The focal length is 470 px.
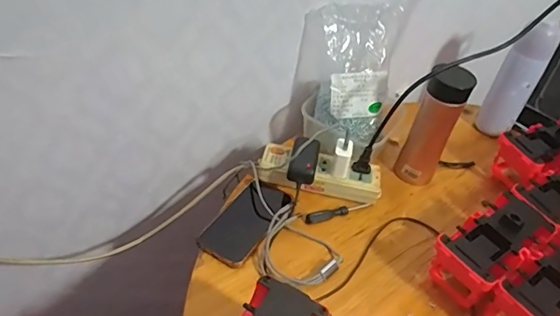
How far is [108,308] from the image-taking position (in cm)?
96.4

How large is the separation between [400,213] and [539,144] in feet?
0.856

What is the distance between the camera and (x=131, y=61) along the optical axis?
2.034 feet

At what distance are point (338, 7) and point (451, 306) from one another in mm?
460

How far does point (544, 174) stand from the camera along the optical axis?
2.275ft

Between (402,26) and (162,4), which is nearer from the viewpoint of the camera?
(162,4)

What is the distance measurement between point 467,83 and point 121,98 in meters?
0.479

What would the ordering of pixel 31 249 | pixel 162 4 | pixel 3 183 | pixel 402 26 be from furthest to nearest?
1. pixel 402 26
2. pixel 31 249
3. pixel 3 183
4. pixel 162 4

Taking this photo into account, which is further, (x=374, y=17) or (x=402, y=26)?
(x=402, y=26)

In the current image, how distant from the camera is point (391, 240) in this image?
67.2cm

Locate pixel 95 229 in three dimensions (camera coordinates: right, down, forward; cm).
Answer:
(-30.2, 11.8, 76.0)

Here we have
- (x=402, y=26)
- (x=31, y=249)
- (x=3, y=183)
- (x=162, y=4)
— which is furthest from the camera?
(x=402, y=26)

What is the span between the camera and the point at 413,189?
75.4cm

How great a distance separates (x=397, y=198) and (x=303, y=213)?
0.159 meters

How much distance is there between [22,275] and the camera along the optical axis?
30.19 inches

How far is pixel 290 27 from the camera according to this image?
0.701 metres

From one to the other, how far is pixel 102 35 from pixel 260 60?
0.772 feet

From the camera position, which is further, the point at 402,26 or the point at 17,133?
the point at 402,26

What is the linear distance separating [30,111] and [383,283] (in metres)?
0.514

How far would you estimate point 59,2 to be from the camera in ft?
1.724

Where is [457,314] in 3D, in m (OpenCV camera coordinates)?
(0.226, 0.200, 0.594)

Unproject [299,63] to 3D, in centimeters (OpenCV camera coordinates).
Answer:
(3.2, -15.3, 75.6)

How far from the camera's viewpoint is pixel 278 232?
65.3cm
